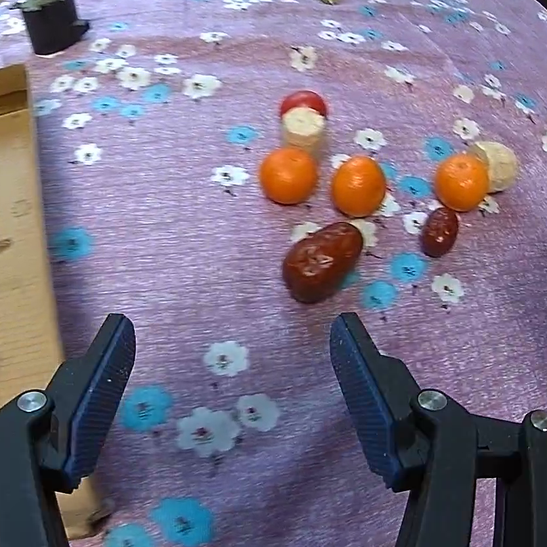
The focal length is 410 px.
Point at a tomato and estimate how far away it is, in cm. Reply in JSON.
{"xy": [301, 98], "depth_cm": 25.9}
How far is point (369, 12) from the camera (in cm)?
39.8
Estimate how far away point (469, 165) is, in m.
0.22
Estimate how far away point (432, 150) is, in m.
0.26
